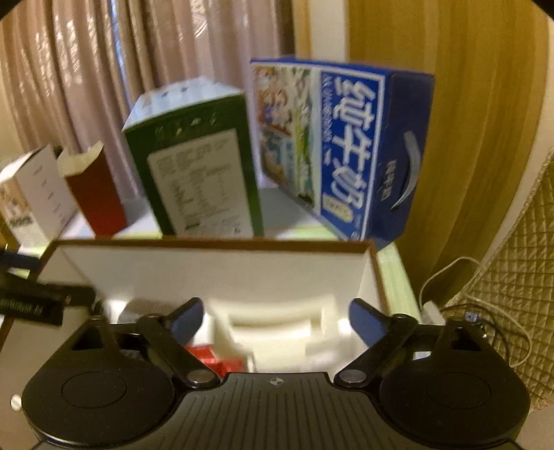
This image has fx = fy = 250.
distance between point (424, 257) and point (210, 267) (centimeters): 57.7
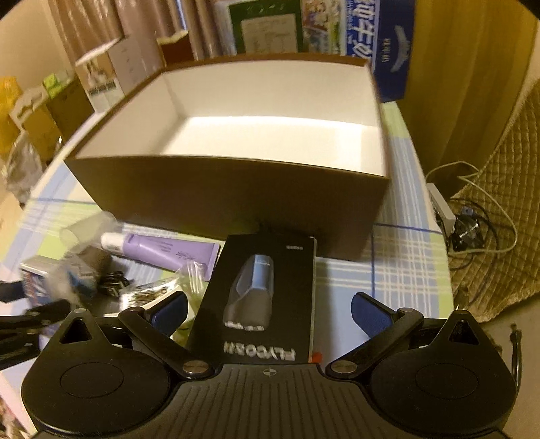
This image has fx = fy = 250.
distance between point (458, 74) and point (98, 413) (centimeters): 78.3
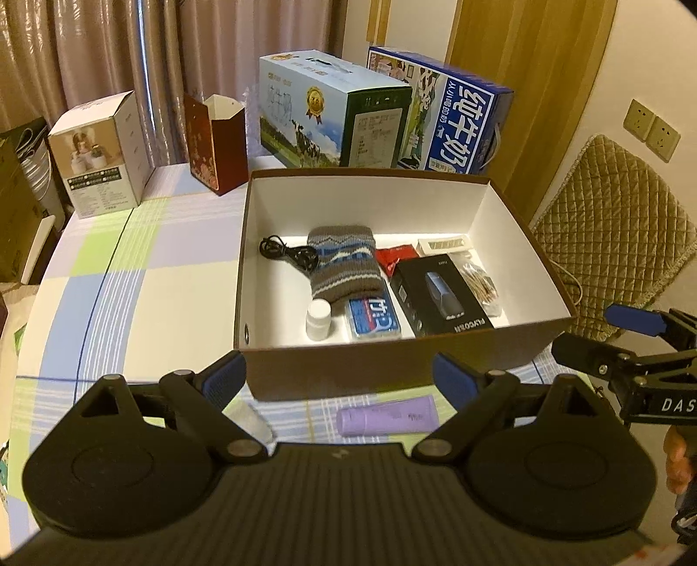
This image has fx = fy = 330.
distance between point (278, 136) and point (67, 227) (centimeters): 44.3
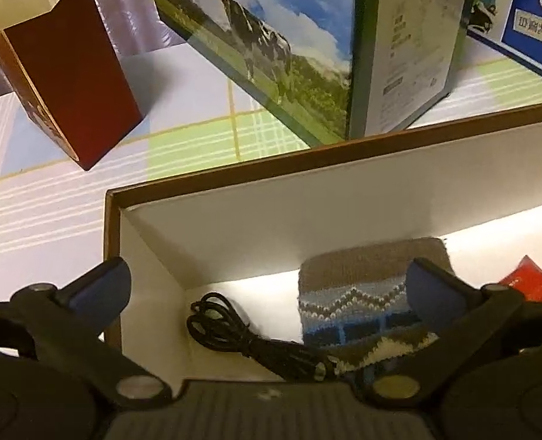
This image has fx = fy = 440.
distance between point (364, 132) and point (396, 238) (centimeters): 7.2
